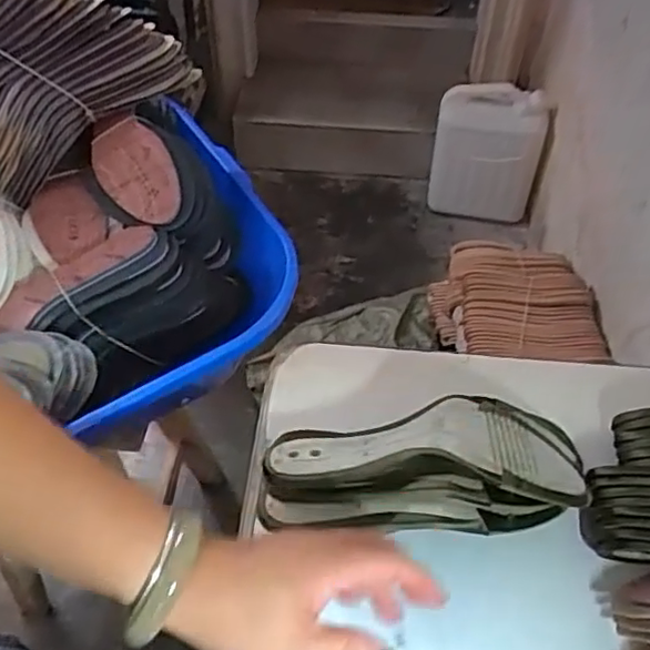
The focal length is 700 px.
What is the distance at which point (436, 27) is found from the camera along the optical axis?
206.4 centimetres

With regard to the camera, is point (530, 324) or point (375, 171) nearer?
point (530, 324)

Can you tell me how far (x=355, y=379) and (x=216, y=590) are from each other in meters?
0.295

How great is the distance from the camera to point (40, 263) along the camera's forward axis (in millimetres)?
752

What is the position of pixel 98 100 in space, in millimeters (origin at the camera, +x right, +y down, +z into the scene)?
(-254, -251, 780)

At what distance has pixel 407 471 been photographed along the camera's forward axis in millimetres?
501

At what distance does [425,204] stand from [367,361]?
1370mm

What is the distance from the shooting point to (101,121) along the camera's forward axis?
2.548 feet

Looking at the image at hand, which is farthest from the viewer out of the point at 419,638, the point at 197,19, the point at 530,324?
the point at 197,19

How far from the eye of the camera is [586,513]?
1.702 feet

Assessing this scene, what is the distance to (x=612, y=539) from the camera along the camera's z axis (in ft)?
1.659

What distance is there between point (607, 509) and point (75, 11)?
70.6cm

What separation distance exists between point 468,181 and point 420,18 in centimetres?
62.0

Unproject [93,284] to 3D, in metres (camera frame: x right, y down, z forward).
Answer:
(-0.230, -0.040, 0.692)

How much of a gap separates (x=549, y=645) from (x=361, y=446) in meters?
0.193

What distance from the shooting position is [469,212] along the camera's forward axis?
1.907 metres

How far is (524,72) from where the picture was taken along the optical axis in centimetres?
204.2

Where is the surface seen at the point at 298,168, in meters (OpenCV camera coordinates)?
(-0.077, -0.462, 2.048)

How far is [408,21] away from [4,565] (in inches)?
70.52

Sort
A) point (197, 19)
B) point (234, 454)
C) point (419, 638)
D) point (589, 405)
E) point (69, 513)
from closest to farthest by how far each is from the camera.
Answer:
point (69, 513) < point (419, 638) < point (589, 405) < point (234, 454) < point (197, 19)

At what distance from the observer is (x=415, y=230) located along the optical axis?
195.6cm

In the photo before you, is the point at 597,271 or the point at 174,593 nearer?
the point at 174,593

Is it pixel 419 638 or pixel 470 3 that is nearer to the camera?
pixel 419 638
